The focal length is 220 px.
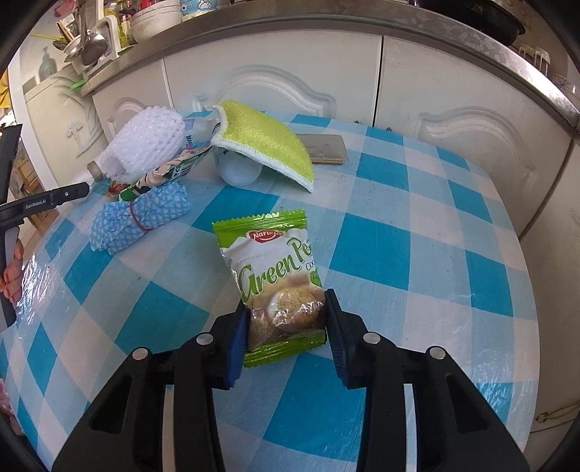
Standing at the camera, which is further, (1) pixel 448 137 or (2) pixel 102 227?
(1) pixel 448 137

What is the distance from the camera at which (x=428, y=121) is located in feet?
0.862

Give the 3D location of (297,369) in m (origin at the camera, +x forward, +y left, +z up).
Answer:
(0.105, -0.003, -0.068)

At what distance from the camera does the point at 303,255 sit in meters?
0.116

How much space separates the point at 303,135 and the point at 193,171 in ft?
0.445

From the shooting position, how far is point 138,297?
0.128 meters

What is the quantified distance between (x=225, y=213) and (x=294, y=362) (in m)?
0.126

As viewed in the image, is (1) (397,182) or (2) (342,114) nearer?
(1) (397,182)

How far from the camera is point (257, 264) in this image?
109mm

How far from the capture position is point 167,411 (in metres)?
0.083

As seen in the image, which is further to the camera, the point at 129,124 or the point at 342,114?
the point at 342,114

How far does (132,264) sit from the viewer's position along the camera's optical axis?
0.145 m

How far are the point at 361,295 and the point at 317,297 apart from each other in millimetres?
39

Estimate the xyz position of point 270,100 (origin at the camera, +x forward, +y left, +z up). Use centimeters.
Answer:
(32.8, 3.5, 23.8)

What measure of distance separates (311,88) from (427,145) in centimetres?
20.1

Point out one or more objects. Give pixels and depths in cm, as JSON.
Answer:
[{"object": "green snack packet", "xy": [276, 261], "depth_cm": 11.1}, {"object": "yellow-green sponge cloth", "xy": [265, 145], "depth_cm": 14.8}]

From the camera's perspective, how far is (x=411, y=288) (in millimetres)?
133

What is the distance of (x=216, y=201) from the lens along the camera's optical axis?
188 mm
